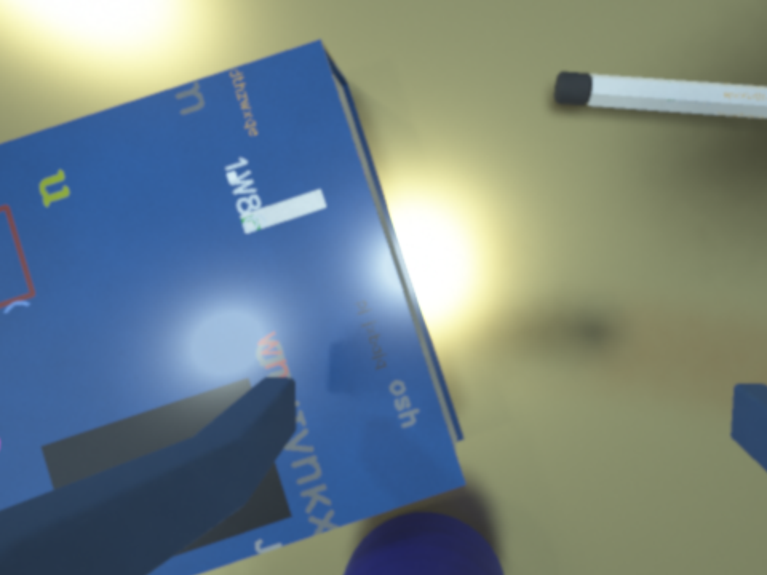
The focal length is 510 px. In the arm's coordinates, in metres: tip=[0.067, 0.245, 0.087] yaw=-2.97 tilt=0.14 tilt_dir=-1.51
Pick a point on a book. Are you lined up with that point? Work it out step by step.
Book: pixel (189, 305)
Where the gripper would land: (494, 357)
Gap right in the picture ≈ -0.078 m
Gap up in the picture ≈ 0.019 m
Picture right, in the arm's axes = (cos(yaw), sin(yaw)) = (cos(-2.97), sin(-2.97)) = (-0.985, -0.171)
Picture up, in the arm's axes = (-sin(yaw), cos(yaw)) = (0.171, -0.985)
Move = gap right × picture right + gap up × picture up = -0.078 × (-0.985, -0.171) + 0.019 × (0.171, -0.985) = (0.080, -0.005) m
New position = tip + move = (0.067, 0.245) + (0.080, -0.005) = (0.147, 0.240) m
Length of the move = √(0.080² + (-0.005)²) = 0.080 m
Lined up (within 0.02 m)? 0.080 ≥ 0.02, so no
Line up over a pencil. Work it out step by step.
Pencil: pixel (703, 98)
Where the gripper would land: (494, 357)
Gap right in the picture ≈ 0.060 m
Gap up in the picture ≈ 0.079 m
Picture right, in the arm's axes = (cos(yaw), sin(yaw)) = (cos(-2.97), sin(-2.97)) = (-0.985, -0.171)
Picture up, in the arm's axes = (-sin(yaw), cos(yaw)) = (0.171, -0.985)
Move = gap right × picture right + gap up × picture up = 0.060 × (-0.985, -0.171) + 0.079 × (0.171, -0.985) = (-0.046, -0.088) m
New position = tip + move = (0.067, 0.245) + (-0.046, -0.088) = (0.021, 0.157) m
Length of the move = √((-0.046)² + (-0.088)²) = 0.099 m
Lined up before the move (within 0.02 m)? 0.099 ≥ 0.02, so no
